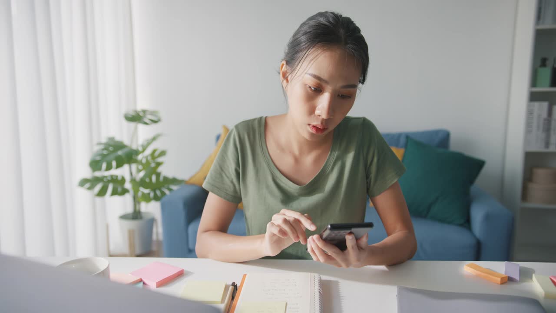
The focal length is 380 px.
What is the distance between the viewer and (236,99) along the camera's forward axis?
2861mm

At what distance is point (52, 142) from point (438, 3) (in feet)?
8.42

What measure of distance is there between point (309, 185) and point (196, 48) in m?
2.11

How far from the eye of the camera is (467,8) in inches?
104

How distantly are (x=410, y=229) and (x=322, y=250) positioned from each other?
0.37m

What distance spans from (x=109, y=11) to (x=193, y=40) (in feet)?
1.92

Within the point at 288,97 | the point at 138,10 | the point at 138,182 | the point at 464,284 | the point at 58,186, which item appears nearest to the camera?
the point at 464,284

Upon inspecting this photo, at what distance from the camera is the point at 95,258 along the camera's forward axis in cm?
69

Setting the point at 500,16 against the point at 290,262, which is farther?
the point at 500,16

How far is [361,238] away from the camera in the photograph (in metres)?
0.80

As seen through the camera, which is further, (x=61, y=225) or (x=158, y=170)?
(x=158, y=170)

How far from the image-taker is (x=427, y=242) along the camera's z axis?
189 centimetres

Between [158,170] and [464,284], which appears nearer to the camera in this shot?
[464,284]

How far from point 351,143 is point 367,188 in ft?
0.46

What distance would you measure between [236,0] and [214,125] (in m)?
0.93

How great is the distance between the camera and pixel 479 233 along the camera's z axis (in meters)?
1.88

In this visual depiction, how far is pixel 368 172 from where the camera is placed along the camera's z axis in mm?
1095

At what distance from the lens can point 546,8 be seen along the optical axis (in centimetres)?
245

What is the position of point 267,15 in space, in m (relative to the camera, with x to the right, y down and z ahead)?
(-0.08, -1.03, 2.78)

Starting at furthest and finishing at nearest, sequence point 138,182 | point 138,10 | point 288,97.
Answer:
point 138,10 → point 138,182 → point 288,97

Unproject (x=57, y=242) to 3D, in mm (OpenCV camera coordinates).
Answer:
(-1162, 452, 2004)

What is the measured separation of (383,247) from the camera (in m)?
0.87

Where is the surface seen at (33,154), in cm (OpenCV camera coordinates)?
(-113, -1, 176)
